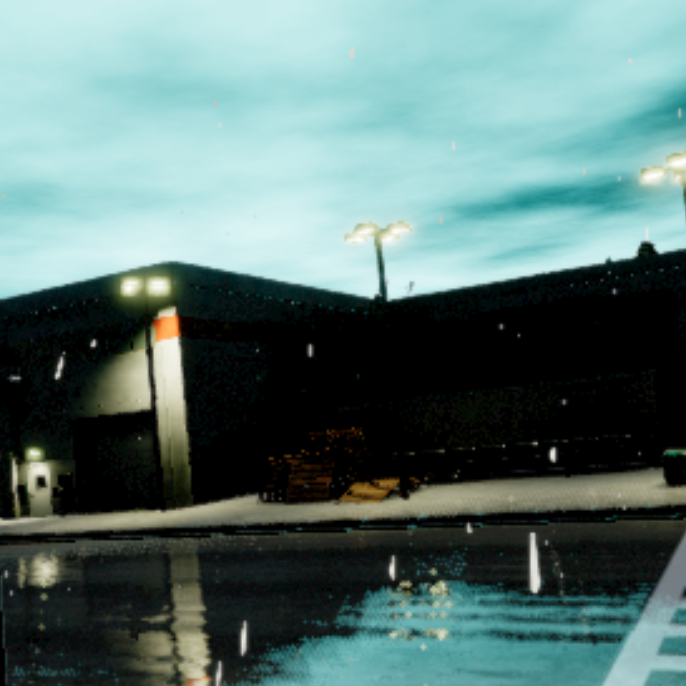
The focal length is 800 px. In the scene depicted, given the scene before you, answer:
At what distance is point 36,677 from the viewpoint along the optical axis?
40.2ft

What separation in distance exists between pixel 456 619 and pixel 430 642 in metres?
1.21

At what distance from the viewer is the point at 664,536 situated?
1764 centimetres

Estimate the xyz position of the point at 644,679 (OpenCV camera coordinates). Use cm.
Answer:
(352, 391, 911)

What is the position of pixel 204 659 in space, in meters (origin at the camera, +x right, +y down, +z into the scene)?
(-2.02, 4.76, 12.13)

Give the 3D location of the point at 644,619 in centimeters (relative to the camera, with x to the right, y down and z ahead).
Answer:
(444, 405, 1148)

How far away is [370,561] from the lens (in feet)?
61.3

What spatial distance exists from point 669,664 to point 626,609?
267 cm

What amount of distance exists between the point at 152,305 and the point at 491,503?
63.3 ft

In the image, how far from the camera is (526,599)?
13469mm

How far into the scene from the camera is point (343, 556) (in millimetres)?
19816

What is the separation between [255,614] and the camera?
48.2 feet

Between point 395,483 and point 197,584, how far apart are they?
12.7m

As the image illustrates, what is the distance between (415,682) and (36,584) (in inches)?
555

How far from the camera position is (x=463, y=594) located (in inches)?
566

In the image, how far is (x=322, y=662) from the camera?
37.0ft

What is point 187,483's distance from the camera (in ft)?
116

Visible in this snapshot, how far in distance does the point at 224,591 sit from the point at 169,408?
65.1 feet
